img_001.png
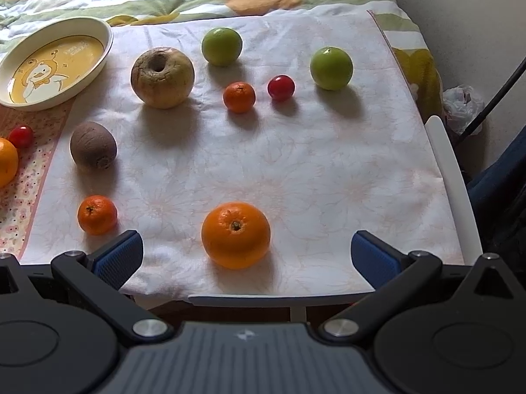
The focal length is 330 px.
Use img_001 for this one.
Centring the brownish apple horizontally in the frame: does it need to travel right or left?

right

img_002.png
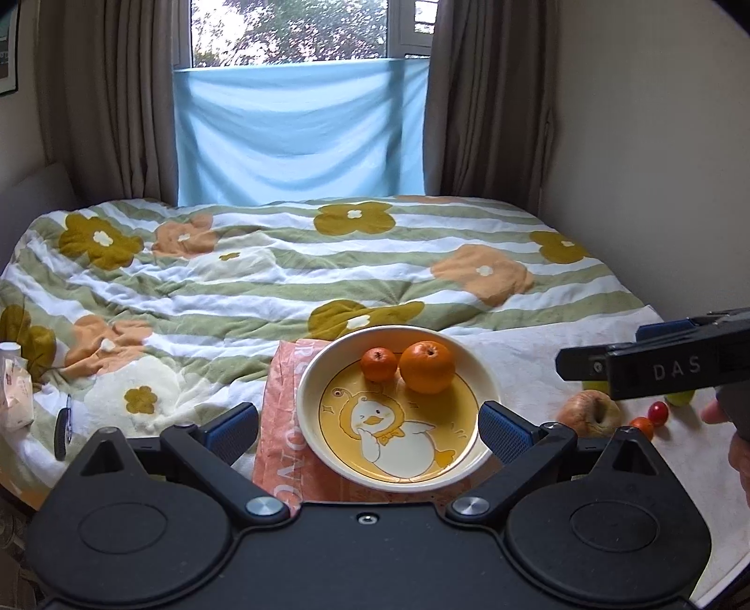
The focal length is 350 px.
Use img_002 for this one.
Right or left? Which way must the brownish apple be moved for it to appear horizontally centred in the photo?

left

